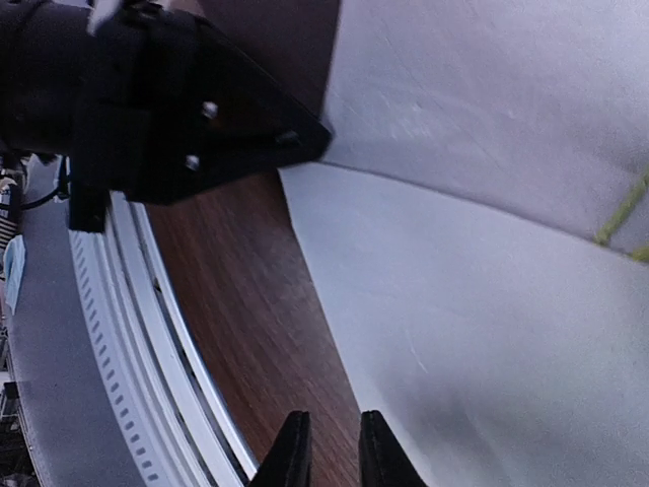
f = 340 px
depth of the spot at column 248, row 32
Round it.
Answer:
0.21 metres
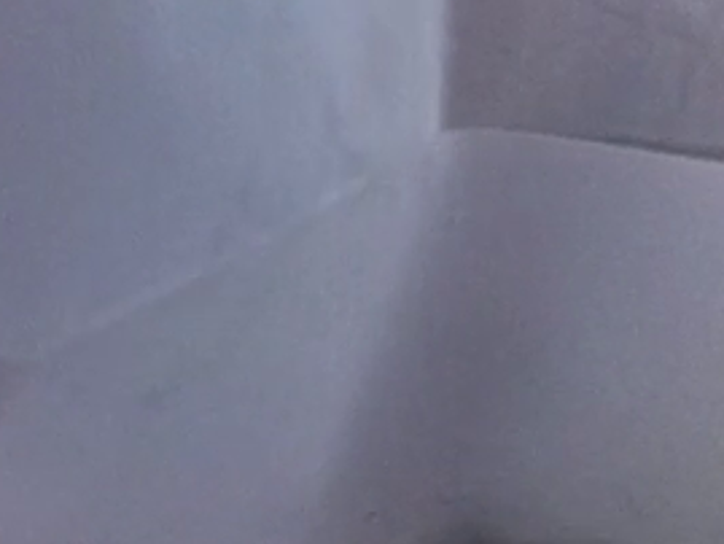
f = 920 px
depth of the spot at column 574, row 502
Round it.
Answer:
0.09 metres
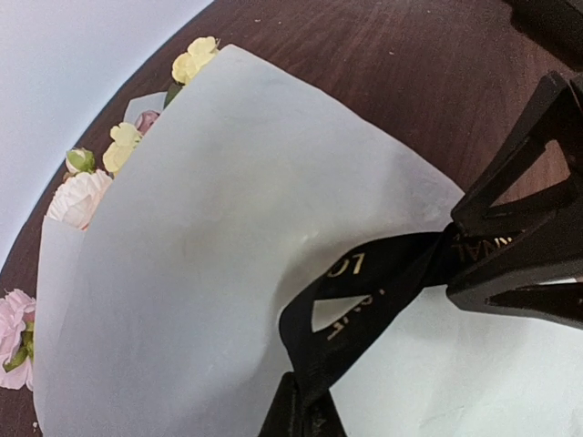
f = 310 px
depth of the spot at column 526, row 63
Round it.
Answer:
0.24 metres
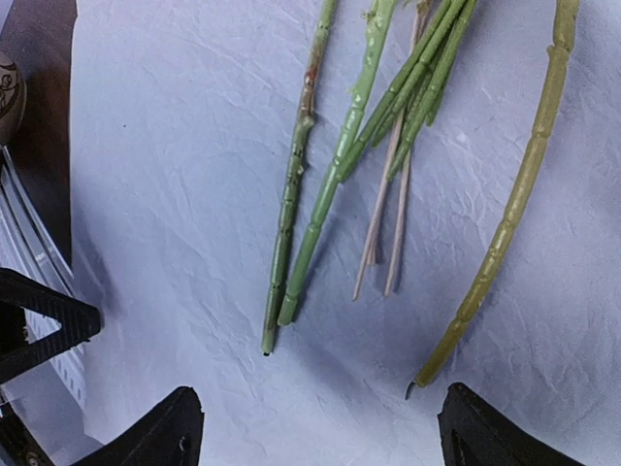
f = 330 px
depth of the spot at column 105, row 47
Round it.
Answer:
0.16 metres
